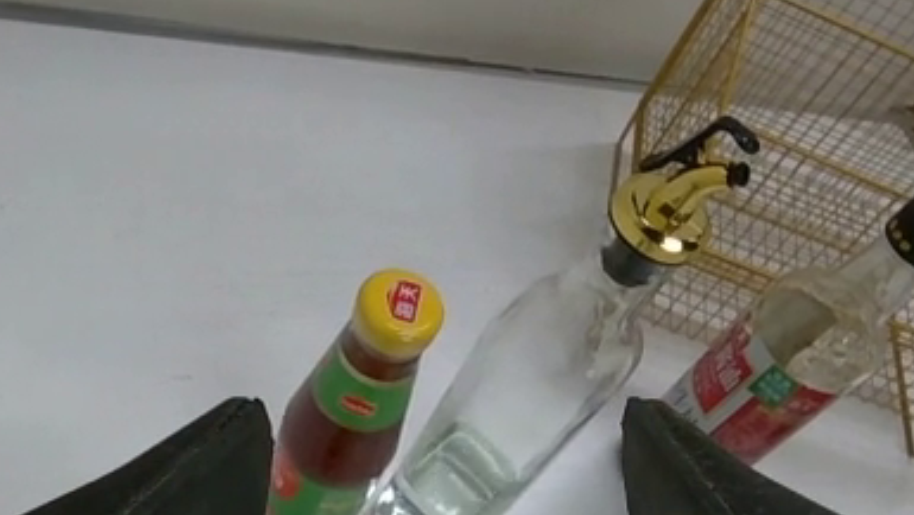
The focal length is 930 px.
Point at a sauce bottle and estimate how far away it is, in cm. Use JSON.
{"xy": [340, 430], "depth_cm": 37.9}
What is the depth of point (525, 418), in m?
0.38
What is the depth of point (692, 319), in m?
0.67
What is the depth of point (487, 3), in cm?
72.6
